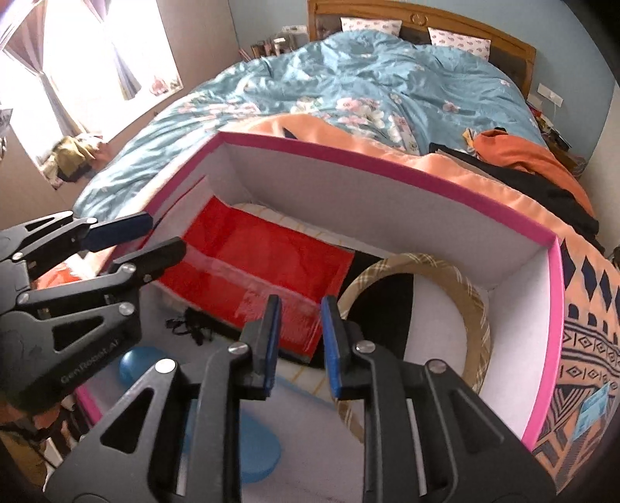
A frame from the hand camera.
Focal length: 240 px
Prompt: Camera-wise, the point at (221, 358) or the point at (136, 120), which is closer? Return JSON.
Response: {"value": "point at (221, 358)"}

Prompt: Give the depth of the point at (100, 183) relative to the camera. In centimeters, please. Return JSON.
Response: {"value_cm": 61.5}

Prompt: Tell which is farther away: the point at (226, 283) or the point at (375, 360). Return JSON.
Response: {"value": "point at (226, 283)"}

